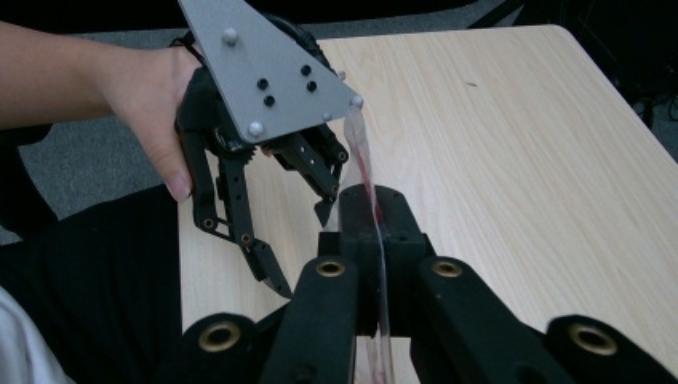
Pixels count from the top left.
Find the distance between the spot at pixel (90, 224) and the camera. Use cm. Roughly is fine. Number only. 39
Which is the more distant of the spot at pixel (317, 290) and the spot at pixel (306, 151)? spot at pixel (306, 151)
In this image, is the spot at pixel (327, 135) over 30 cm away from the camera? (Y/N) N.
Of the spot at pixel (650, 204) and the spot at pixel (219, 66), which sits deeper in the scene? spot at pixel (650, 204)
